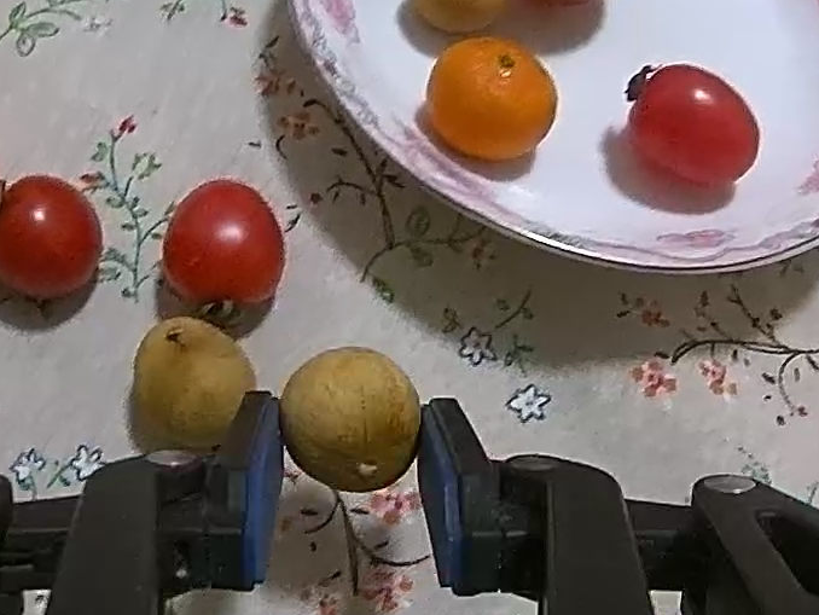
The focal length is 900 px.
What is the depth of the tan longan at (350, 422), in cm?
14.3
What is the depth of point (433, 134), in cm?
22.4
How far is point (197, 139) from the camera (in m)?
0.238
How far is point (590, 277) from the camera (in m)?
0.217
